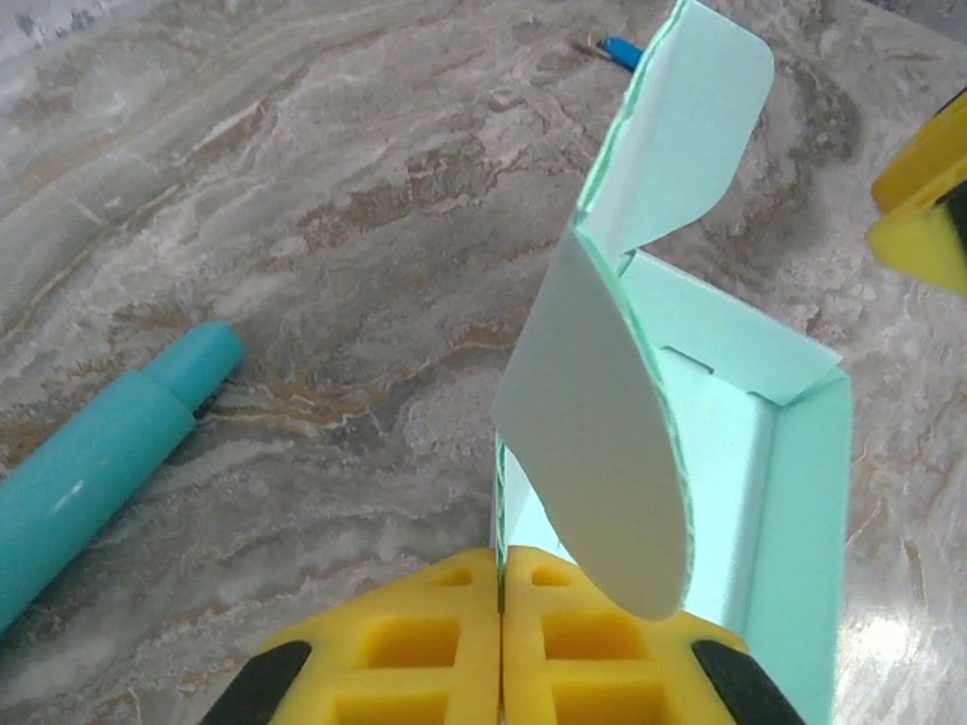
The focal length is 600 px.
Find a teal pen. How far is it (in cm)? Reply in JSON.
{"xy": [62, 494], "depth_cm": 18.9}
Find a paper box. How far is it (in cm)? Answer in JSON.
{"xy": [659, 401], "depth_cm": 5.3}
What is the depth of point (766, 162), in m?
0.37
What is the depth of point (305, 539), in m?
0.22
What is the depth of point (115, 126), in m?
0.31
